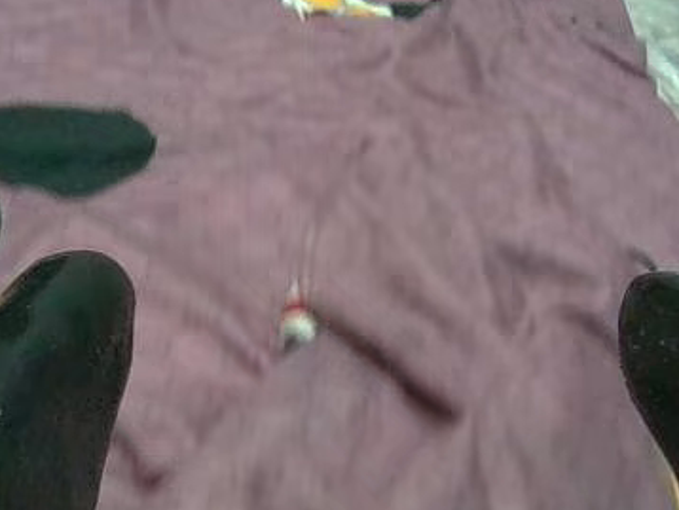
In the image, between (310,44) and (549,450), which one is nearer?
(549,450)

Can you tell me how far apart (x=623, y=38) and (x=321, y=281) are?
511 millimetres

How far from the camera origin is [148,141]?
394mm

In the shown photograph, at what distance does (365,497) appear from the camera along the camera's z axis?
180mm

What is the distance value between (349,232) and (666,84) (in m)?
0.46

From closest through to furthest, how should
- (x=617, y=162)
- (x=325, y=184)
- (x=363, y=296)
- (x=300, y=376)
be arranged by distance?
(x=300, y=376) < (x=363, y=296) < (x=325, y=184) < (x=617, y=162)

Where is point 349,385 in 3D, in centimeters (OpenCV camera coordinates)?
(0.3, 3.6, 21.3)

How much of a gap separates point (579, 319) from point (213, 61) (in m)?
0.30

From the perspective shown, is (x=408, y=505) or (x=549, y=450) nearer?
(x=408, y=505)

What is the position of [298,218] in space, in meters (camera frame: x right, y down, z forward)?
(-0.019, -0.017, 0.351)

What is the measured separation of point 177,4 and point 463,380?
1.321 feet

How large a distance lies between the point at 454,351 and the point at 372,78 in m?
0.29

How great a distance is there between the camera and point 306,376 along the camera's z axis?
219mm

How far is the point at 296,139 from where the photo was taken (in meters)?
0.42

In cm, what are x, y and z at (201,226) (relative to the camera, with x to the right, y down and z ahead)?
(-6.1, -1.3, 34.0)

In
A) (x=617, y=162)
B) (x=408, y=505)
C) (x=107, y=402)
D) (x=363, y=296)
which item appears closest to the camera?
(x=107, y=402)

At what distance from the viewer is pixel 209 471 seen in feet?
0.59

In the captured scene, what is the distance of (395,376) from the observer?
0.23 metres

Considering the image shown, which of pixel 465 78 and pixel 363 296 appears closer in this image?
pixel 363 296

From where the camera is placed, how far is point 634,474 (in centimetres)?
25.5

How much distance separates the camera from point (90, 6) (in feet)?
1.68

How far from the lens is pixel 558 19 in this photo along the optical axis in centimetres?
65.3

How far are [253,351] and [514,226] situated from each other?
0.12 m
